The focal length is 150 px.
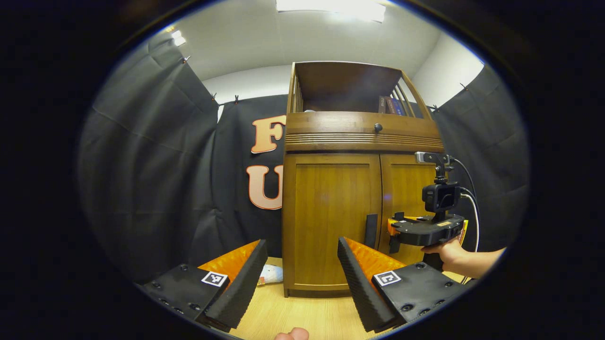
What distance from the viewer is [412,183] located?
0.362m

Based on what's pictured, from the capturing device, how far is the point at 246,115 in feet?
3.499

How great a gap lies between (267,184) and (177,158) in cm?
58.7

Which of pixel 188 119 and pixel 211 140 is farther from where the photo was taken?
pixel 211 140

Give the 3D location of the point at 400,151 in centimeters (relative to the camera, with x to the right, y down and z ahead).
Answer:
(30.5, -7.6, 39.4)

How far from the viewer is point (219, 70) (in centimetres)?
149.7

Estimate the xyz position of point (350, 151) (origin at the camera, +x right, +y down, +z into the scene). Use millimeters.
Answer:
(142, -70, 421)

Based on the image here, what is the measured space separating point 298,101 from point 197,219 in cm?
95.3

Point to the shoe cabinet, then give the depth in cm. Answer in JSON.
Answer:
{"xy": [349, 208], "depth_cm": 39.3}

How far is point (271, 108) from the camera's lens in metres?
1.044

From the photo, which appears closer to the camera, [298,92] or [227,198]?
[298,92]

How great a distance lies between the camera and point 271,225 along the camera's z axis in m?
0.902

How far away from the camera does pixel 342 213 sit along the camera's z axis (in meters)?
0.393

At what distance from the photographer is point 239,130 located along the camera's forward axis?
1.045 m

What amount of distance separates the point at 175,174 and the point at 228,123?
0.654 metres

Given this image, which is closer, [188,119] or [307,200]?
[307,200]

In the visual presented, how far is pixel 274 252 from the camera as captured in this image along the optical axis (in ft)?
2.858

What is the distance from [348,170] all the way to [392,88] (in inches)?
29.44
